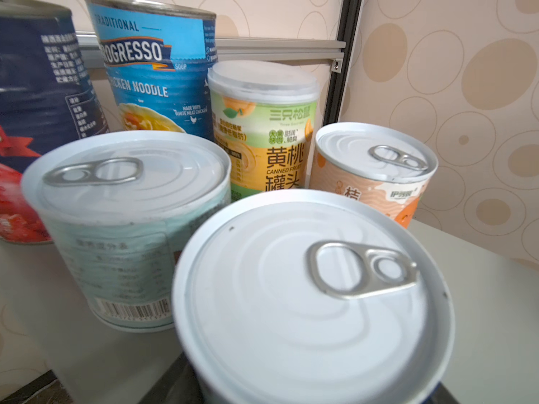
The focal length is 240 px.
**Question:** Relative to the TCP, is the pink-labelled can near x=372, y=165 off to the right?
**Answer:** yes

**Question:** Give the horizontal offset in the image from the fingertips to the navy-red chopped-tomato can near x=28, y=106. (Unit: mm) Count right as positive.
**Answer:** -121

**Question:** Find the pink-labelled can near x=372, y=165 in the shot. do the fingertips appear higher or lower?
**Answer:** lower

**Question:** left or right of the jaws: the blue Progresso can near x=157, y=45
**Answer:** left

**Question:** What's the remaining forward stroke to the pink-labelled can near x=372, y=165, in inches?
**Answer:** 2.7

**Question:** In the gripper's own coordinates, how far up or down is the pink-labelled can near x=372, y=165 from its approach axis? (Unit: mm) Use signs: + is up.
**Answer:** 51

